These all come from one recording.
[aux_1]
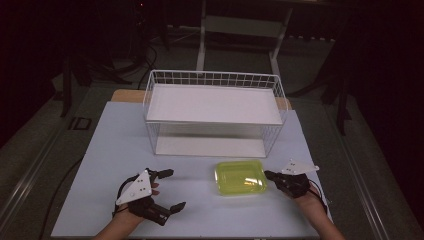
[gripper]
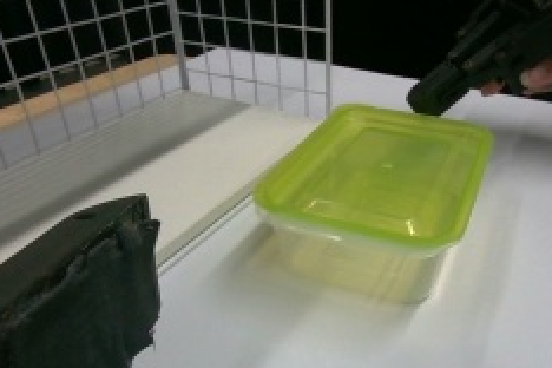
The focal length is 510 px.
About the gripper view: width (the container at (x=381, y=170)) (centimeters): 11.5
